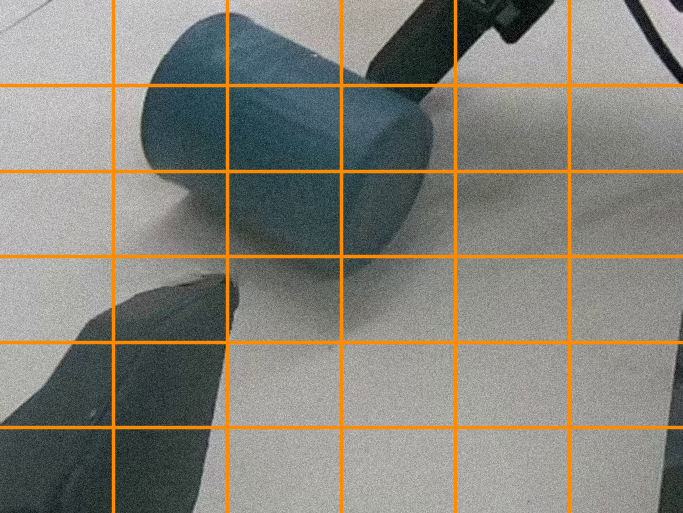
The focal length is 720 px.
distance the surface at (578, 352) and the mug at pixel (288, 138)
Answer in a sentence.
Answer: The actual distance between the surface at (578, 352) and the mug at pixel (288, 138) is close to 0.140 m.
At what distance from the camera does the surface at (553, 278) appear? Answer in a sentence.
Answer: The estimated depth of the surface at (553, 278) from the camera is 0.300 m.
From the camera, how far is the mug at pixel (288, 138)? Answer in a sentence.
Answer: From the viewpoint of this photo, the mug at pixel (288, 138) is 0.264 m away.
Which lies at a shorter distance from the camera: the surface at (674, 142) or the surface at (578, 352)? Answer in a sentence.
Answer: In the depth comparison of the surface at (674, 142) and the surface at (578, 352), the closer one is the surface at (578, 352).
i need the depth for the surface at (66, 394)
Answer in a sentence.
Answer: The range from the camera to the surface at (66, 394) is 0.069 m.
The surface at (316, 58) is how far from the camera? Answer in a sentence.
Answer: Along the camera's viewing axis, the surface at (316, 58) is 0.284 m out.
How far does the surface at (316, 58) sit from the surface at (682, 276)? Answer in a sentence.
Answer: The estimated distance from the surface at (316, 58) to the surface at (682, 276) is 0.183 m.
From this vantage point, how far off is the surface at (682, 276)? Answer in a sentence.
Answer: The camera's distance to the surface at (682, 276) comes out to 0.301 m.
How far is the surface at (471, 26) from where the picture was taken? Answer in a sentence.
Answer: The picture puts the surface at (471, 26) at a depth of 0.308 m.
